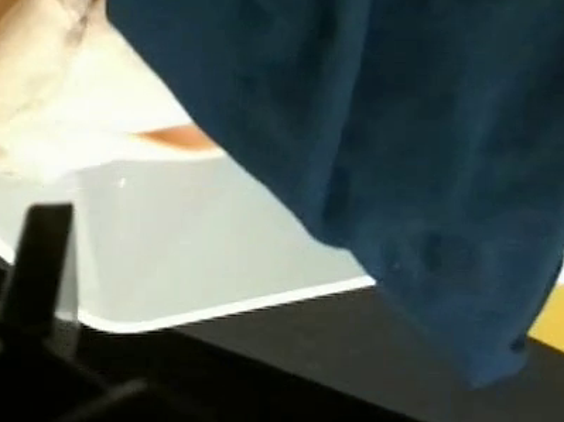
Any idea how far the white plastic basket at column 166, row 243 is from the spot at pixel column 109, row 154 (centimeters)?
20.9
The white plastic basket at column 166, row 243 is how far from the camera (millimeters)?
545
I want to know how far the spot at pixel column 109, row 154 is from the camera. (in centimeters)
33.9
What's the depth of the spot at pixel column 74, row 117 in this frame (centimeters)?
31.0
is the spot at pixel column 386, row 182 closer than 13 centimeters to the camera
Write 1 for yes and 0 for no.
0
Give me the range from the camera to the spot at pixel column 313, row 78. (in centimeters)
25.0
